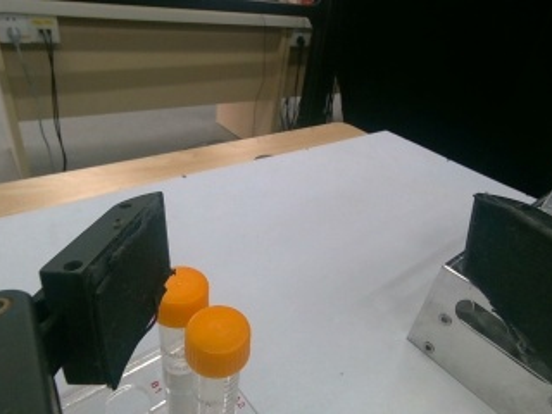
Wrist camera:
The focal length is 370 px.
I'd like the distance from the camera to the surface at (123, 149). I'd estimate 196.2cm.
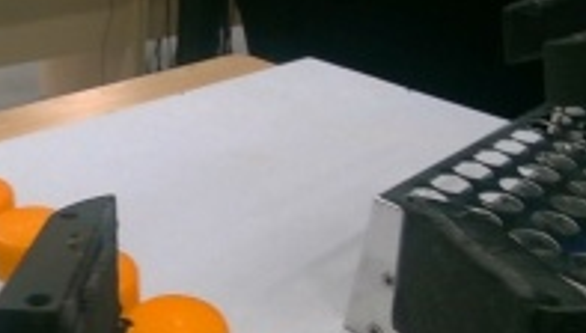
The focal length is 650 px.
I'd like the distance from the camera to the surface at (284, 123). I'd estimate 56.0cm.
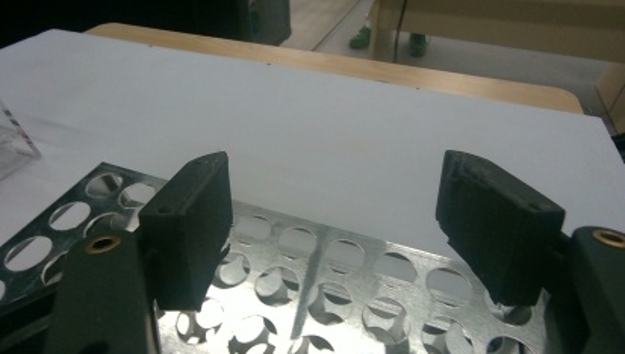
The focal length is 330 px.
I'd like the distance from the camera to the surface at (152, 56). I'd estimate 46.9cm.
